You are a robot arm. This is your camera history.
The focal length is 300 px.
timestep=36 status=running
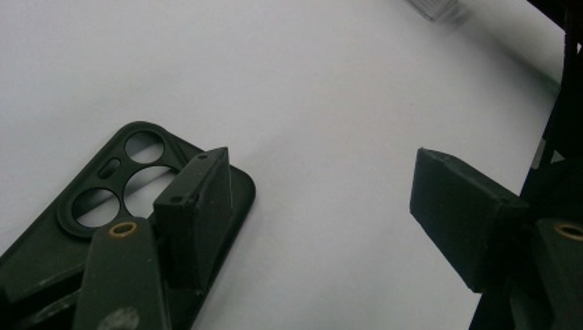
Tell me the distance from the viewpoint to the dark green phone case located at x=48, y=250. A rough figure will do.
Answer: 5 inches
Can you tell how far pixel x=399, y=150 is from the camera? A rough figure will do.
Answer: 9 inches
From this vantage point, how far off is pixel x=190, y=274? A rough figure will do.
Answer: 3 inches
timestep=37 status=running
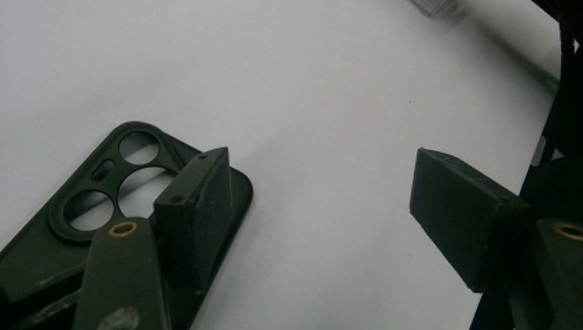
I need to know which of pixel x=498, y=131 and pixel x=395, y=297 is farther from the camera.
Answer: Pixel x=498, y=131
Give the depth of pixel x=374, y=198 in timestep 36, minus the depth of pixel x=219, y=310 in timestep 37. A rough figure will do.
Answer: 2 inches
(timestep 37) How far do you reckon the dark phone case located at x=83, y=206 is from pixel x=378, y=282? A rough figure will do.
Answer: 6 inches
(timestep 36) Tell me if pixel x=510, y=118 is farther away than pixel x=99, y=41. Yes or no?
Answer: Yes
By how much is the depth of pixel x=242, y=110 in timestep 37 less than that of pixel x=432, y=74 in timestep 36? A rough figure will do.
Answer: 3 inches
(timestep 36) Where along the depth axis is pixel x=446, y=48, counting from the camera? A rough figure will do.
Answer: 12 inches
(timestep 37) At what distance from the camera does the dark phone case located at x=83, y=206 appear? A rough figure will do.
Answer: 5 inches
